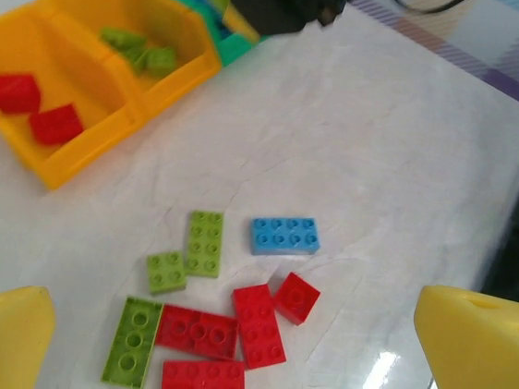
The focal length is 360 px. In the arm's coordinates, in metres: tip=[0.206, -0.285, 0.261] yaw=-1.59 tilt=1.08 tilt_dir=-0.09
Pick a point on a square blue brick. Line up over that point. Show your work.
Square blue brick: pixel (276, 236)
Spot straight below the gripper: (193, 386)
Gap right in the picture ≈ 0.071 m
Gap up in the picture ≈ 0.121 m
Picture right, in the arm's axes = (cos(yaw), sin(yaw)) = (cos(-1.59), sin(-1.59)) = (-0.019, -1.000)
Picture up, in the arm's axes = (-sin(yaw), cos(yaw)) = (1.000, -0.019)
Move = gap right * picture right + gap up * picture up = 0.071 * (-0.019, -1.000) + 0.121 * (1.000, -0.019) = (0.120, -0.073) m
New position = tip + move = (0.206, -0.285) + (0.120, -0.073) = (0.326, -0.358) m
Distance to move = sqrt(0.120^2 + (-0.073)^2) = 0.140 m
Lined up before moving (within 0.02 m)? 0.140 >= 0.02, so no
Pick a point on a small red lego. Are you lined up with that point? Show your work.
Small red lego: pixel (295, 300)
Spot straight below the gripper: (193, 386)
Gap right in the picture ≈ 0.085 m
Gap up in the picture ≈ 0.064 m
Picture right, in the arm's axes = (cos(yaw), sin(yaw)) = (cos(-1.59), sin(-1.59)) = (-0.019, -1.000)
Picture up, in the arm's axes = (-sin(yaw), cos(yaw)) = (1.000, -0.019)
Move = gap right * picture right + gap up * picture up = 0.085 * (-0.019, -1.000) + 0.064 * (1.000, -0.019) = (0.062, -0.086) m
New position = tip + move = (0.206, -0.285) + (0.062, -0.086) = (0.268, -0.371) m
Distance to move = sqrt(0.062^2 + (-0.086)^2) = 0.106 m
Lined up (within 0.02 m)? 0.106 >= 0.02, so no
